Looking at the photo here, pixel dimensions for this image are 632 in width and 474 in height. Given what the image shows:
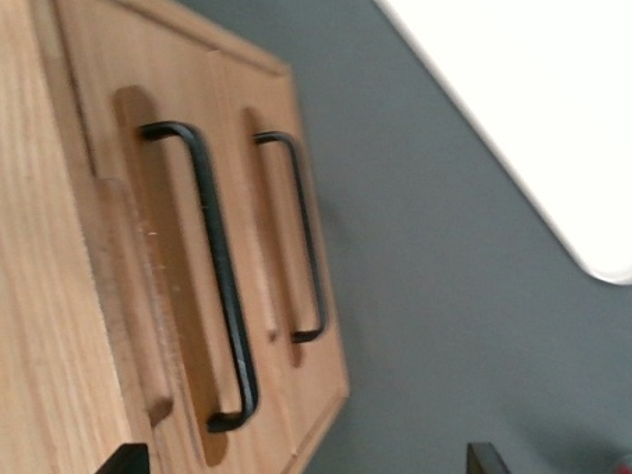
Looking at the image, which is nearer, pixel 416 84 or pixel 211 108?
pixel 211 108

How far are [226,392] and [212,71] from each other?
0.707 feet

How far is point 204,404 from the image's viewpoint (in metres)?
0.292

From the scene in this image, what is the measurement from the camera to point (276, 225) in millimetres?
445

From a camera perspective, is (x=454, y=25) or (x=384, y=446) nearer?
(x=454, y=25)

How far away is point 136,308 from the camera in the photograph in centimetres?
25.4

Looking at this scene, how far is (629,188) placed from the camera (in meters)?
0.463

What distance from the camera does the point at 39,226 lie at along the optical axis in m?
0.235

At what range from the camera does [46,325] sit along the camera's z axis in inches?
9.47

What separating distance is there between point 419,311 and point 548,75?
0.248m

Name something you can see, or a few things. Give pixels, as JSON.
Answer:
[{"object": "long black wire handle", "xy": [223, 275]}]

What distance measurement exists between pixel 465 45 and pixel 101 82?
34.4 centimetres

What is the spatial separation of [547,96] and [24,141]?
1.366 ft

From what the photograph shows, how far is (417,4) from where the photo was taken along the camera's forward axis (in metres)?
0.498

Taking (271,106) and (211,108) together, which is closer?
(211,108)

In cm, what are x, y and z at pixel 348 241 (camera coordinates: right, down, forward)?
(3.3, 0.5, 55.1)

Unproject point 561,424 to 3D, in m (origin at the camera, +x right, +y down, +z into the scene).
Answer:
(0.240, 0.183, 0.504)

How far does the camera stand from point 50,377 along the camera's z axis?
0.799ft
